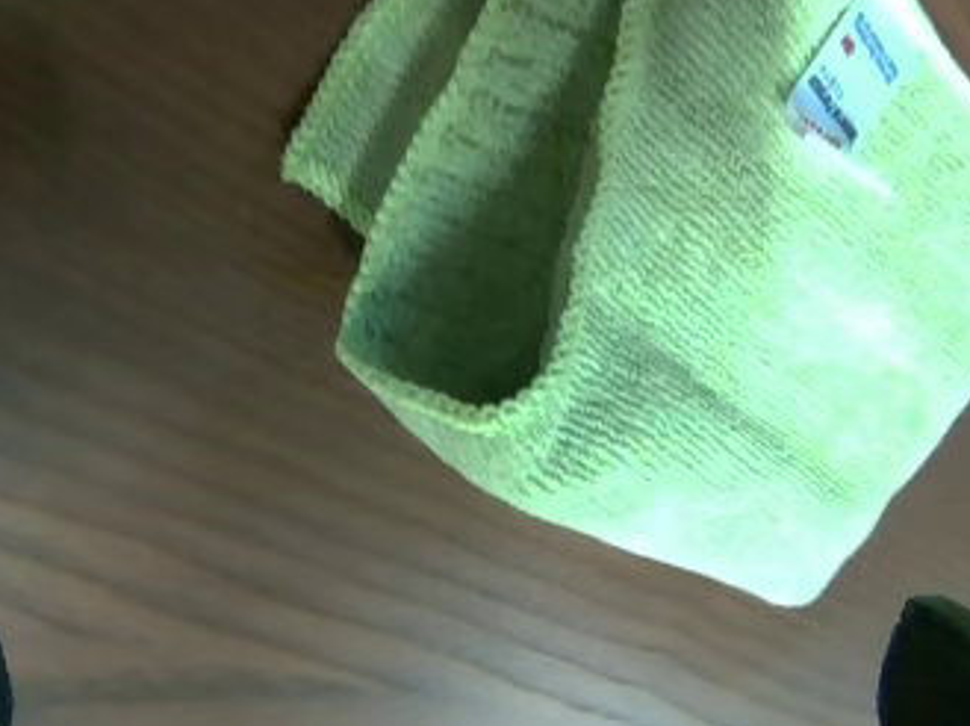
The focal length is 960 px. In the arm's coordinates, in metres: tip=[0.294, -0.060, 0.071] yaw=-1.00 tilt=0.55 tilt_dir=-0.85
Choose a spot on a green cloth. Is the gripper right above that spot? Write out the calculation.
Green cloth: pixel (685, 308)
Where the gripper would land: (163, 345)
Offset right in the picture ~ 0.079 m
Offset up in the picture ~ 0.006 m
Picture right, in the arm's axes = (cos(yaw), sin(yaw)) = (cos(-1.00), sin(-1.00)) = (0.540, -0.841)
Picture up, in the arm's axes = (-sin(yaw), cos(yaw)) = (0.841, 0.540)
Move = offset right * picture right + offset up * picture up = 0.079 * (0.540, -0.841) + 0.006 * (0.841, 0.540) = (0.048, -0.063) m
New position = tip + move = (0.294, -0.060) + (0.048, -0.063) = (0.342, -0.123) m
Length of the move = sqrt(0.048**2 + (-0.063)**2) = 0.079 m
Lined up (within 0.02 m)? 0.079 >= 0.02, so no
